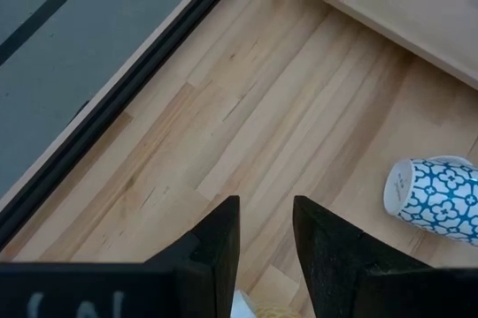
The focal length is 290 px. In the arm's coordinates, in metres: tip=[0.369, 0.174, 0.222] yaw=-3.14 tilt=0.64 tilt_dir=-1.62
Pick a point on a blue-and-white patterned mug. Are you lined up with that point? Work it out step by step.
Blue-and-white patterned mug: pixel (462, 200)
Going straight down, the gripper lands at: (247, 235)
Gap right in the image: about 0.202 m
Gap up in the image: about 0.029 m
Image right, in the arm's axes = (cos(yaw), sin(yaw)) = (cos(-3.14), sin(-3.14)) = (-1.000, -0.002)
Image up, in the arm's axes = (-sin(yaw), cos(yaw)) = (0.002, -1.000)
Move = gap right * image right + gap up * image up = 0.202 * (-1.000, -0.002) + 0.029 * (0.002, -1.000) = (-0.202, -0.029) m
Goal = tip + move = (0.369, 0.174) + (-0.202, -0.029) = (0.167, 0.145) m
Length of the move = sqrt((-0.202)^2 + (-0.029)^2) = 0.204 m
Lined up (within 0.02 m)? 0.204 >= 0.02, so no
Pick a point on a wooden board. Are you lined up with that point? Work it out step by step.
Wooden board: pixel (465, 34)
Going straight down, the gripper lands at: (247, 235)
Gap right in the image: about 0.265 m
Gap up in the image: about 0.237 m
Image right, in the arm's axes = (cos(yaw), sin(yaw)) = (cos(-3.14), sin(-3.14)) = (-1.000, -0.002)
Image up, in the arm's axes = (-sin(yaw), cos(yaw)) = (0.002, -1.000)
Move = gap right * image right + gap up * image up = 0.265 * (-1.000, -0.002) + 0.237 * (0.002, -1.000) = (-0.265, -0.238) m
Goal = tip + move = (0.369, 0.174) + (-0.265, -0.238) = (0.104, -0.064) m
Length of the move = sqrt((-0.265)^2 + (-0.238)^2) = 0.356 m
Lined up (within 0.02 m)? 0.356 >= 0.02, so no
